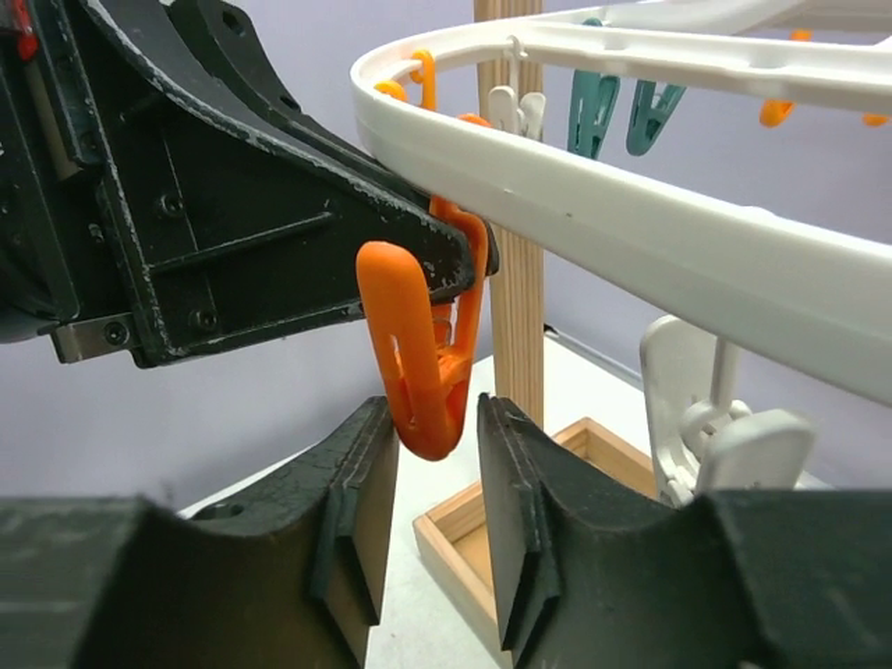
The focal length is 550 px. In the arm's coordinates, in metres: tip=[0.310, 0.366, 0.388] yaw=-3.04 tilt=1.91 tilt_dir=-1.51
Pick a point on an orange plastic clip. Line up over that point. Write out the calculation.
Orange plastic clip: at (425, 368)
Where the gripper would land: (432, 401)
Gap right in the picture ≈ 0.003 m
Gap up in the picture ≈ -0.024 m, after correcting for the viewing angle (in raw pixels, the point is above the landing spot)
Picture right, in the arm's axes = (cos(yaw), sin(yaw)) = (cos(-3.04), sin(-3.04)) = (-0.995, -0.101)
Picture up, in the arm's axes = (-sin(yaw), cos(yaw)) = (0.101, -0.995)
Move = gap right × picture right + gap up × picture up = 0.003 × (-0.995, -0.101) + (-0.024) × (0.101, -0.995) = (-0.005, 0.024) m
Target = tip + move = (0.310, 0.366) + (-0.005, 0.024) = (0.305, 0.390) m
Length of the move = √((-0.005)² + 0.024²) = 0.025 m
Lined up before moving (within 0.02 m)? 0.025 ≥ 0.02, so no
